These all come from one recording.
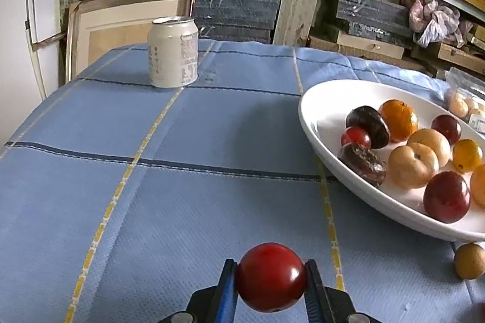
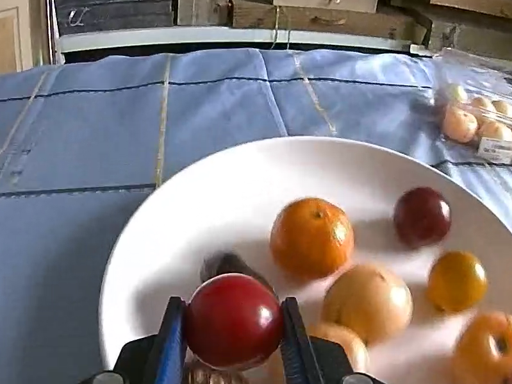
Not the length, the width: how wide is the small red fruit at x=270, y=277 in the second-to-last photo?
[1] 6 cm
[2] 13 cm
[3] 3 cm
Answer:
[3] 3 cm
